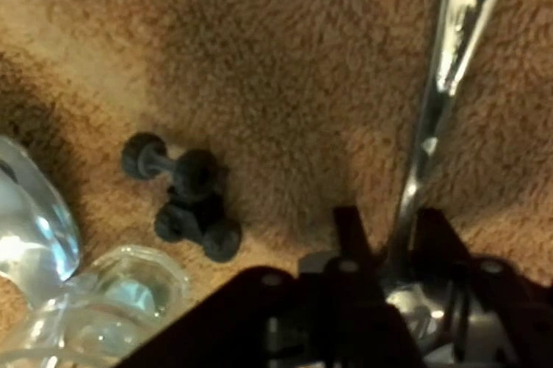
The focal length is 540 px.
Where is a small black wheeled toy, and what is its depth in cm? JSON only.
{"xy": [192, 219], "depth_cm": 15.6}
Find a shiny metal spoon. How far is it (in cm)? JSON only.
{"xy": [4, 206], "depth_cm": 15.2}
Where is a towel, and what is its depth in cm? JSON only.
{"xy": [228, 36], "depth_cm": 14.7}
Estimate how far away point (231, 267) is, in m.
0.175
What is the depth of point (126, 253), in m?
0.170
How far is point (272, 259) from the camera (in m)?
0.173
